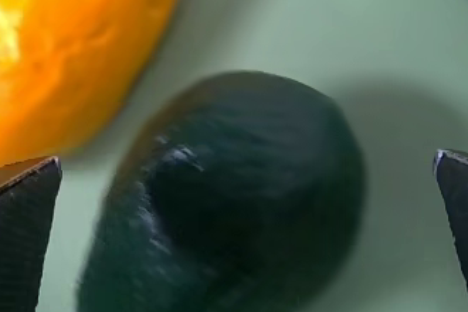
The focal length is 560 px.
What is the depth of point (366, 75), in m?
0.152
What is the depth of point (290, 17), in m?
0.169
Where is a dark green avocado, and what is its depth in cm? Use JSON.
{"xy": [227, 223], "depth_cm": 10.9}
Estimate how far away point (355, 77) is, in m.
0.154
